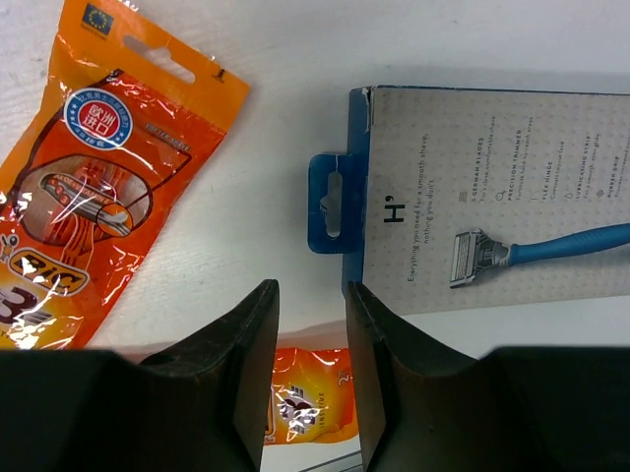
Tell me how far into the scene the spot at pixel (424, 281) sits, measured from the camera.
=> 19.6 cm
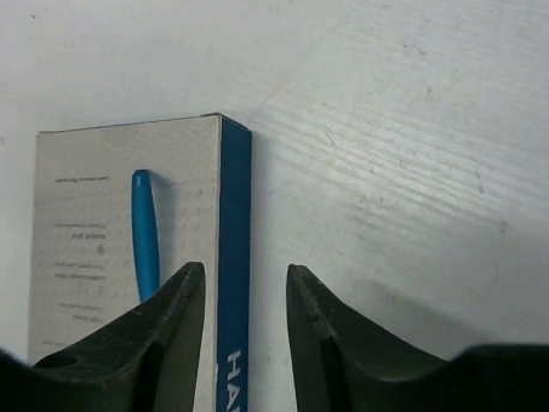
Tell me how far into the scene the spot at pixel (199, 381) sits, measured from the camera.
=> 20.0 cm
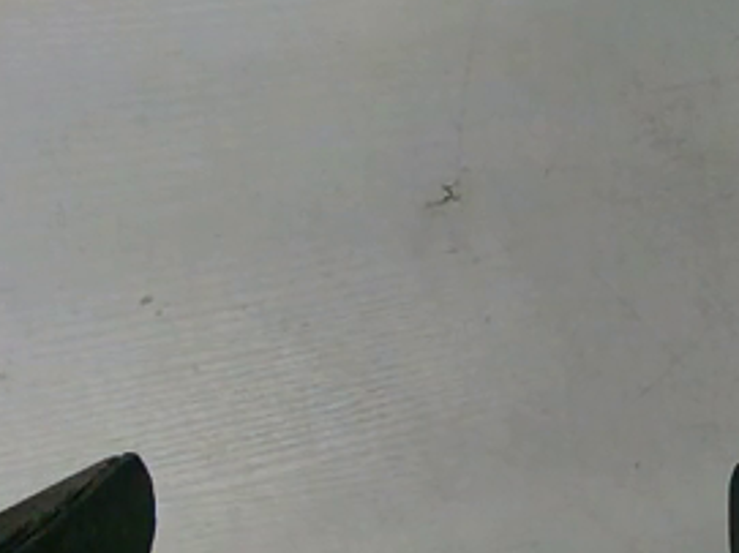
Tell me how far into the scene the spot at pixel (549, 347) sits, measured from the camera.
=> 36.3 cm
